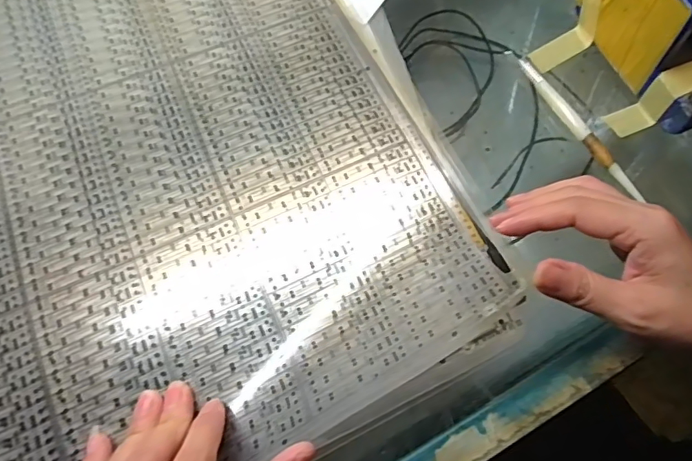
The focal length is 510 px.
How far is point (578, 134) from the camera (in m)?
0.350
